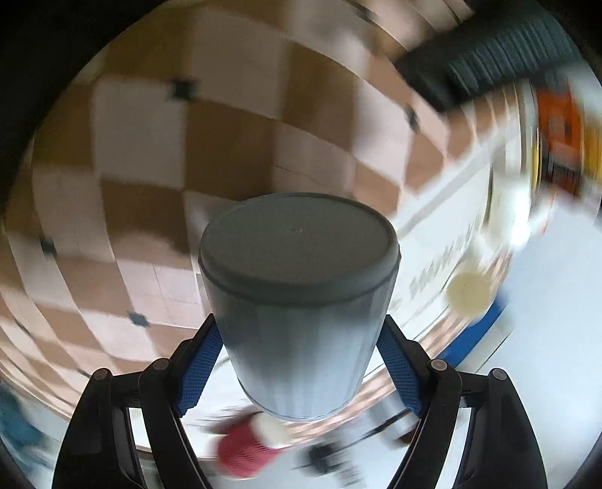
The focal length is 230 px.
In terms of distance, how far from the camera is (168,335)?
13.9cm

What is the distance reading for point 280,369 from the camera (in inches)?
3.22

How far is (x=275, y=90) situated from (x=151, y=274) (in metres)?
0.118

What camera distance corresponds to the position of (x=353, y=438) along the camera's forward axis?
5.284 feet

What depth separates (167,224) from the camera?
0.104m

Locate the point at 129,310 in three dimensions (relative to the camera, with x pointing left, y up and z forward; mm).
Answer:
(111, -36, 118)

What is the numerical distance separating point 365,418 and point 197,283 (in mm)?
2133

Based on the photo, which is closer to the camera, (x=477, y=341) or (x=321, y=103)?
(x=321, y=103)

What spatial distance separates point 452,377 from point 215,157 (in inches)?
5.42

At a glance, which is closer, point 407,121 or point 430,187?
point 407,121

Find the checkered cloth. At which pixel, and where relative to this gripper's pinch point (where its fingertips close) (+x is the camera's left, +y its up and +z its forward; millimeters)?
(143, 158), offset (74, 82, -46)

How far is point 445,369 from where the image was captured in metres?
0.069

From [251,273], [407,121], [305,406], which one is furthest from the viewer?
[407,121]

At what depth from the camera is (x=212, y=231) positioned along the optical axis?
86 millimetres

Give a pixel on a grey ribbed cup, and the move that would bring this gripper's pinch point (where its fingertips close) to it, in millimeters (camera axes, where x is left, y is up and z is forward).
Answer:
[297,301], offset (2, 24, -65)

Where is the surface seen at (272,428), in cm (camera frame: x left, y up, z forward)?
(3.3, -20.9, 22.2)

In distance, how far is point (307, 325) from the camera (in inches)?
2.71

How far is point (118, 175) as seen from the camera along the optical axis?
81 millimetres

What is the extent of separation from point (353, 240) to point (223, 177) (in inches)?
2.71
